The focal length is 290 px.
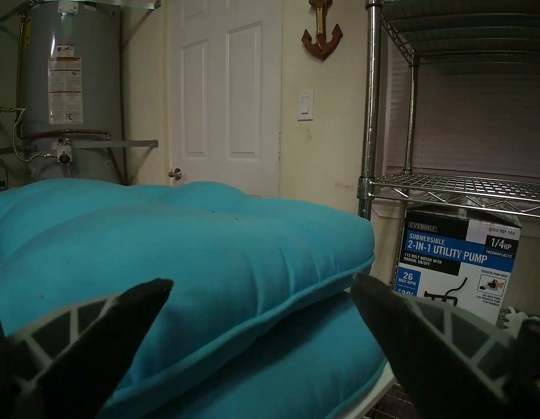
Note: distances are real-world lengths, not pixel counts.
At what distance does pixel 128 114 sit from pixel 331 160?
1471 millimetres

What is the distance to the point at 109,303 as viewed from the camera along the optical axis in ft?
0.267

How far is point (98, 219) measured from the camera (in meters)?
0.167

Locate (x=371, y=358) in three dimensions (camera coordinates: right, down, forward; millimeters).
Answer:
(100, 145, 268)

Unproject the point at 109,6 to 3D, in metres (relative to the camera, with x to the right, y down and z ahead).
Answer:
(-0.980, -1.253, 1.531)

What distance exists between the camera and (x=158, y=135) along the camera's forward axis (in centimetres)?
169.2

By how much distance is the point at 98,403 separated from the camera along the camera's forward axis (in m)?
0.069

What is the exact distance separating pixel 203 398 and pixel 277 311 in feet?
0.235

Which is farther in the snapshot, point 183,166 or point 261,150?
point 183,166

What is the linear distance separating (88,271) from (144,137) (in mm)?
1859

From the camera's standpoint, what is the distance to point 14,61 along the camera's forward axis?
149.1 cm

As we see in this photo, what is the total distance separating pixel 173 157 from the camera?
1677 millimetres

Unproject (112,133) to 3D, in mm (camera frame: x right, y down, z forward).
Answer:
(-973, -473, 1681)

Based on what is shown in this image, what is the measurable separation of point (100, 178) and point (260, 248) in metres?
1.755

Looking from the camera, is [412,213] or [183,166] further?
[183,166]

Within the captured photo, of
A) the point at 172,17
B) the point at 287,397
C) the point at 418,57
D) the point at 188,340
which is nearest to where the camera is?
the point at 188,340

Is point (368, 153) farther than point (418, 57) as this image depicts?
No

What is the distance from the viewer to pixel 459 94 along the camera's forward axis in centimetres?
88.8

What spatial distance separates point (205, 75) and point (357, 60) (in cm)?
79.8

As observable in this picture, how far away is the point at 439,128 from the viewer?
0.944 m

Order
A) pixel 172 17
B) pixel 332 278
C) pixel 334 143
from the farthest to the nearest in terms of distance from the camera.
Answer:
pixel 172 17 > pixel 334 143 > pixel 332 278

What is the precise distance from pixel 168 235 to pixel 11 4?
244.7 centimetres

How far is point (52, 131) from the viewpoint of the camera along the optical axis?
1399 mm
